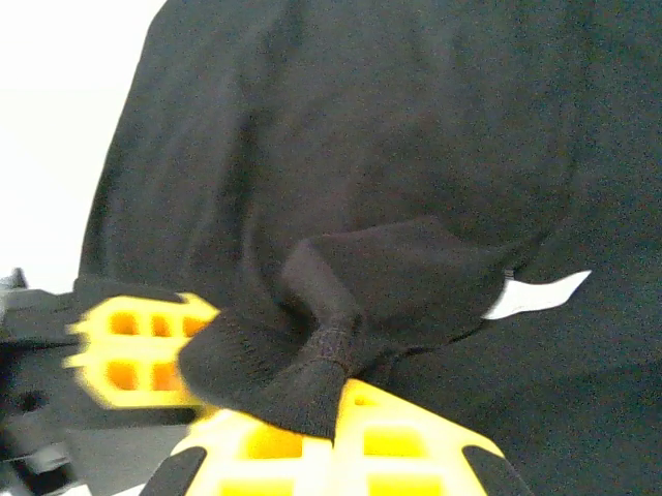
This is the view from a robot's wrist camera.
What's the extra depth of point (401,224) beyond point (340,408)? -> about 5.0 inches
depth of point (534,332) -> about 7.1 inches
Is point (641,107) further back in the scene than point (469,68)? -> no
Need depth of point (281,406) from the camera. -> about 3.0 inches
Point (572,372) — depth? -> about 6.6 inches
